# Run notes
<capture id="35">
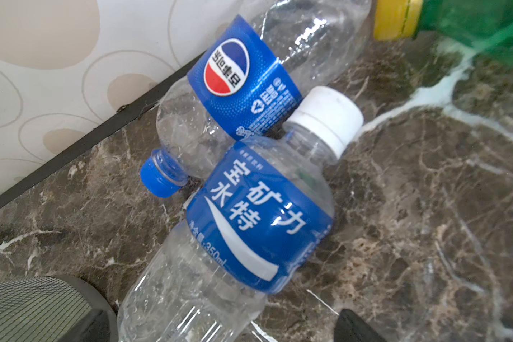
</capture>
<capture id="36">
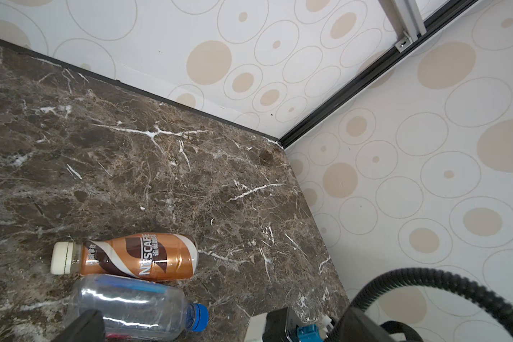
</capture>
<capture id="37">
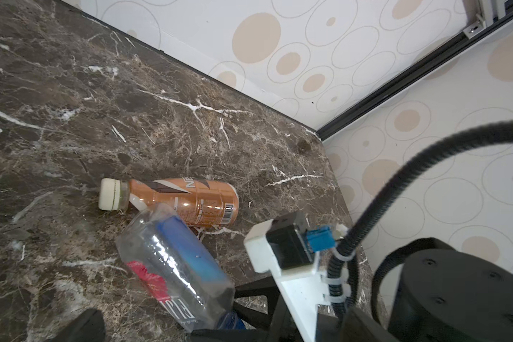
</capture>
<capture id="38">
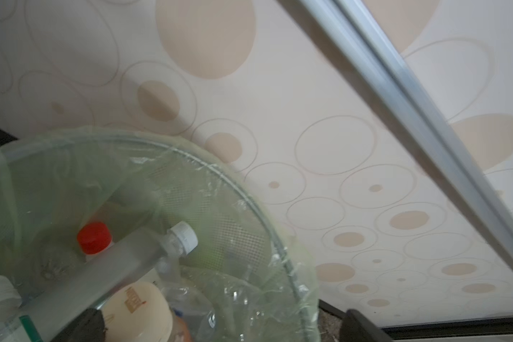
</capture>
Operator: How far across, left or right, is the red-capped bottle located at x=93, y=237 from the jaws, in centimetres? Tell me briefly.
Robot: Around 13.3cm left.
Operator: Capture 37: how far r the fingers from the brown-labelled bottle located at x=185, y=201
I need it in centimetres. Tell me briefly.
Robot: Close to 19.0cm.
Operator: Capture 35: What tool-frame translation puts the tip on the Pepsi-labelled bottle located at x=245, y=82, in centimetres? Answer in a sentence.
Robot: Move the gripper 1.3cm right, 7.7cm up and 6.8cm forward.
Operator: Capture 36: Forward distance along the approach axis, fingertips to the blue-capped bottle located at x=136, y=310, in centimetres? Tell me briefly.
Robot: About 11.2cm, forward only.
